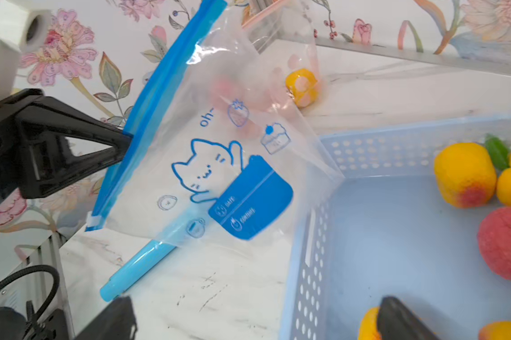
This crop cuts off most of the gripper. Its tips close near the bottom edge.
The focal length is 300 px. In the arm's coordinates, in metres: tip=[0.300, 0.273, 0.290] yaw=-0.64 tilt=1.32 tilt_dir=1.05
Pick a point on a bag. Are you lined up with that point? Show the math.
Bag: pixel (228, 168)
Going straight down, the gripper lands: below the picture
Offset right in the picture ≈ -0.045 m
Offset up in the picture ≈ 0.121 m
Picture right, in the arm's axes = (cos(yaw), sin(yaw)) = (cos(-0.64), sin(-0.64)) = (0.802, -0.597)
Picture up, in the arm's axes = (-sin(yaw), cos(yaw)) = (0.597, 0.802)
Move = offset right × picture right + offset up × picture up = -0.045 × (0.802, -0.597) + 0.121 × (0.597, 0.802) = (0.036, 0.124) m
New position = tip + move = (0.300, 0.273) + (0.036, 0.124) = (0.336, 0.397) m
Distance to move = √(0.036² + 0.124²) = 0.129 m
Lined up (within 0.02 m)? 0.129 ≥ 0.02, so no
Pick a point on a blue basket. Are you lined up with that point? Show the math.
Blue basket: pixel (384, 241)
Going straight down, the gripper lands: below the picture
Offset right in the picture ≈ 0.051 m
Offset up in the picture ≈ 0.161 m
Picture right, in the arm's axes = (cos(yaw), sin(yaw)) = (cos(-0.64), sin(-0.64)) = (0.802, -0.597)
Picture up, in the arm's axes = (-sin(yaw), cos(yaw)) = (0.597, 0.802)
Move = offset right × picture right + offset up × picture up = 0.051 × (0.802, -0.597) + 0.161 × (0.597, 0.802) = (0.137, 0.099) m
New position = tip + move = (0.300, 0.273) + (0.137, 0.099) = (0.437, 0.372) m
Distance to move = √(0.137² + 0.099²) = 0.169 m
Lined up (within 0.02 m)? 0.169 ≥ 0.02, so no
